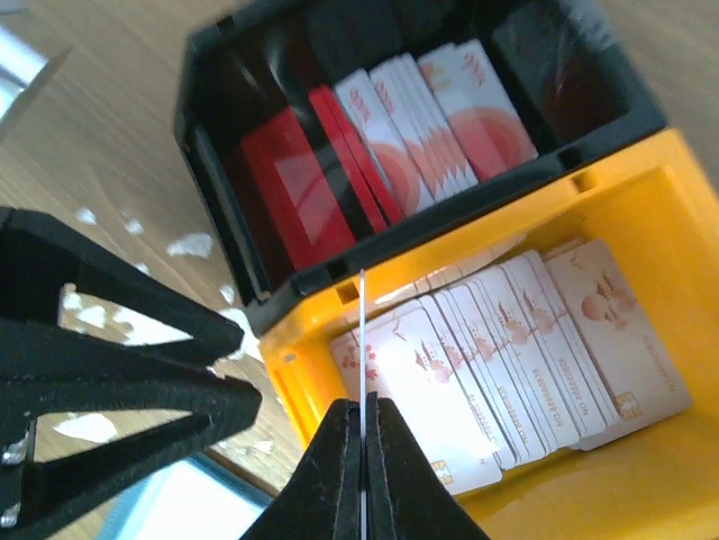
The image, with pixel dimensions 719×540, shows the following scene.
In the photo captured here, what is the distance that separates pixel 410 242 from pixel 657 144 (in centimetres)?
9.0

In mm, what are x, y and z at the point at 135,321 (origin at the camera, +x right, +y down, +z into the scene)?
(-131, 29, 253)

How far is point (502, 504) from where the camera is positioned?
0.189 meters

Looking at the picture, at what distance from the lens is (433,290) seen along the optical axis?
21.1cm

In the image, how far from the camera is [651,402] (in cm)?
19.6

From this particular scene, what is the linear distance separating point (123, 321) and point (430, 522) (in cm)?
25.0

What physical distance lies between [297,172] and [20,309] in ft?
0.458

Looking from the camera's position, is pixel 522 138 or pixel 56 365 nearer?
pixel 56 365

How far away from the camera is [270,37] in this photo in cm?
19.6

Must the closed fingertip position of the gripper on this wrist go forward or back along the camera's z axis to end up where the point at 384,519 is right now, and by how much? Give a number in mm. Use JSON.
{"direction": "back", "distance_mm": 41}

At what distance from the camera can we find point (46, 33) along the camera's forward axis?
286mm

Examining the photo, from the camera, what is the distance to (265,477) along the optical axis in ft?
0.758

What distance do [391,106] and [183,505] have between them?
0.238 metres

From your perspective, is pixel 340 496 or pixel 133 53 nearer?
pixel 340 496

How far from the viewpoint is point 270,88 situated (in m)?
0.222

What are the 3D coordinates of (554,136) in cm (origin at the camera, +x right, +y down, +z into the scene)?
(9.2, -6.4, 20.8)

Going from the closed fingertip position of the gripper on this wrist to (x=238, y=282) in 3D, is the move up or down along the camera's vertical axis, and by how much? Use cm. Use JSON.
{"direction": "up", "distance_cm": 2.8}

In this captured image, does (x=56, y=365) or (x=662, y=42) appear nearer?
(x=56, y=365)

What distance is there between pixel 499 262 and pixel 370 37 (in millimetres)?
130

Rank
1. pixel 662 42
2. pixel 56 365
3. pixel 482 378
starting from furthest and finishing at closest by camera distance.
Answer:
pixel 662 42 > pixel 482 378 > pixel 56 365

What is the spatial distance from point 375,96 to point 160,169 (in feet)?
0.444

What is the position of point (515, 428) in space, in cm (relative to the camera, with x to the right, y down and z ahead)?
(7.0, 7.1, 20.0)

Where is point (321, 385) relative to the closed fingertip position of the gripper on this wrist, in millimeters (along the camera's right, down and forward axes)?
(-18, 18, 103)

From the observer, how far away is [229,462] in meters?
0.235

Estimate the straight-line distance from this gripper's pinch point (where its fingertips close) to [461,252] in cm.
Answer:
7.6

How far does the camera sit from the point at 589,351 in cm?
20.2

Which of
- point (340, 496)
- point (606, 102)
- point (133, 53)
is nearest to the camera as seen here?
point (340, 496)
